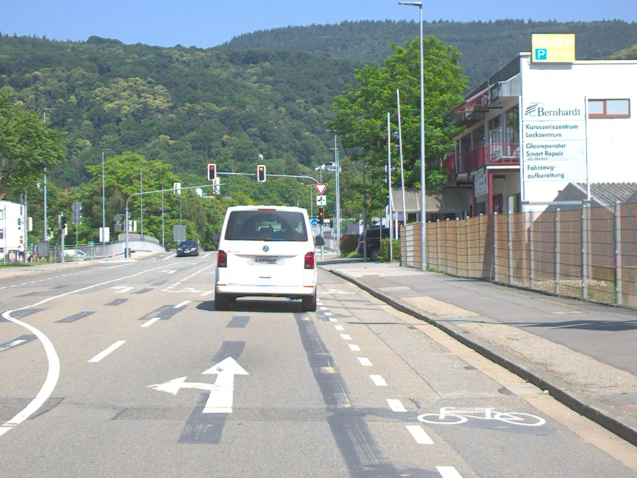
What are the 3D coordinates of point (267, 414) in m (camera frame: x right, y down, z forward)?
(-0.45, 1.54, 12.94)

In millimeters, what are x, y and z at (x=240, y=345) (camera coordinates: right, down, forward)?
(-1091, 1470, 20385)

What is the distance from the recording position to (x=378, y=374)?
1642 centimetres

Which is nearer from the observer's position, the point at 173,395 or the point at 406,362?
the point at 173,395

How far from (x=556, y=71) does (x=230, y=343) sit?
4585 cm

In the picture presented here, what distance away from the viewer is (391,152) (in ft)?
246

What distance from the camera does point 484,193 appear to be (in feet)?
262

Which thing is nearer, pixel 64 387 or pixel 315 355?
pixel 64 387

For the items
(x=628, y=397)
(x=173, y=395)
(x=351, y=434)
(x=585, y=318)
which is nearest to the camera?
(x=351, y=434)

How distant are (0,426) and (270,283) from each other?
1430 centimetres

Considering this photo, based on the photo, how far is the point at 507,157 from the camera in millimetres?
73130

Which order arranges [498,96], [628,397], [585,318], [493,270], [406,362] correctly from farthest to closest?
1. [498,96]
2. [493,270]
3. [585,318]
4. [406,362]
5. [628,397]

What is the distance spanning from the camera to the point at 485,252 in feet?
129

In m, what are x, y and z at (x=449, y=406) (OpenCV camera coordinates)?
(1.23, 1.56, 13.75)

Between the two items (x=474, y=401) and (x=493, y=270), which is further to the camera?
(x=493, y=270)

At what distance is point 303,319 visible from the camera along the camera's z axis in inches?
1080

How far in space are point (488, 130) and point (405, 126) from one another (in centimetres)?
782

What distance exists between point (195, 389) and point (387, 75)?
5905 centimetres

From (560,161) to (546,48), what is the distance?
1181 inches

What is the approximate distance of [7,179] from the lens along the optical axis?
7078cm

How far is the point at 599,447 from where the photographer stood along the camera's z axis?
36.5ft

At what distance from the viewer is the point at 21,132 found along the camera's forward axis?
231 feet

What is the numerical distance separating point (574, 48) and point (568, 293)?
3713 centimetres
